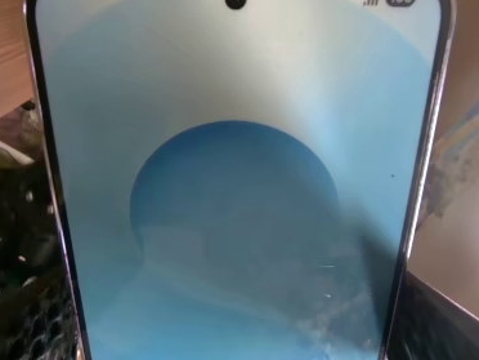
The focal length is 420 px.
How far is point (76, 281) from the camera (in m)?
0.09
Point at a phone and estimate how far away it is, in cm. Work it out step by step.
Position in the image: (238, 79)
Edges: (48, 165), (425, 165)
Size in the image = 425 − 48 = 377 px
Actual size ≈ 7.1 cm
Distance = focal length × actual size / size in the image = 420 × 7.1 / 377 = 7.9 cm
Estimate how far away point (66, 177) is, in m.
0.08
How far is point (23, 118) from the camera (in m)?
2.42
